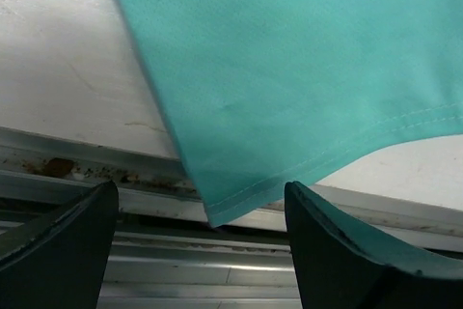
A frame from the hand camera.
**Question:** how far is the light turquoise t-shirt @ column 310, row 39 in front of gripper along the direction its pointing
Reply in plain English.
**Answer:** In the gripper's forward direction, the gap from the tips to the light turquoise t-shirt @ column 310, row 39 measures 0.039 meters.

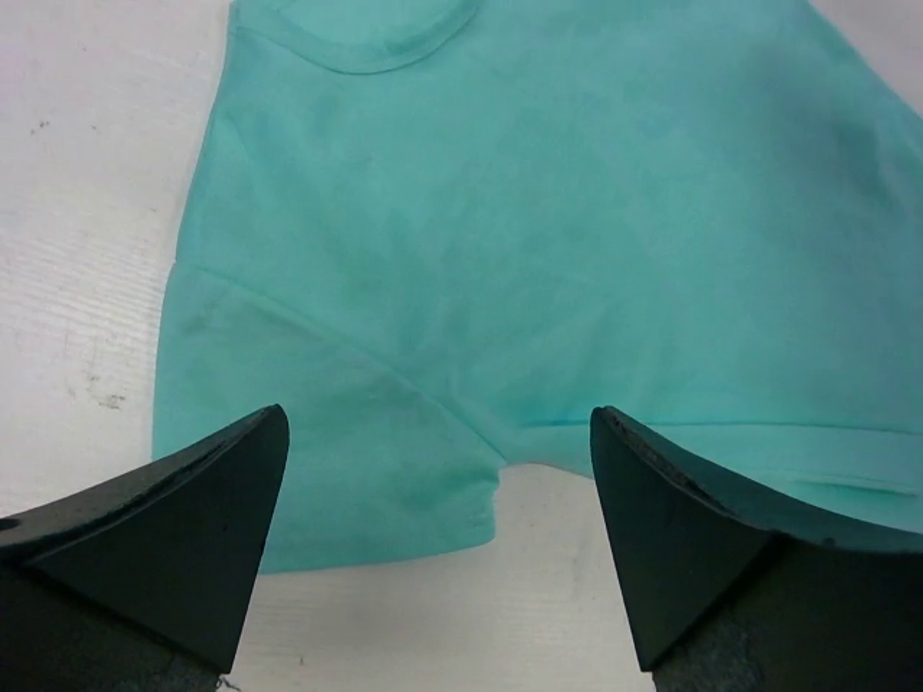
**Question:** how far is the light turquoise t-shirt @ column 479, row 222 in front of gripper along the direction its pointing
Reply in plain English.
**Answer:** In the gripper's forward direction, the gap from the tips to the light turquoise t-shirt @ column 479, row 222 measures 0.179 meters.

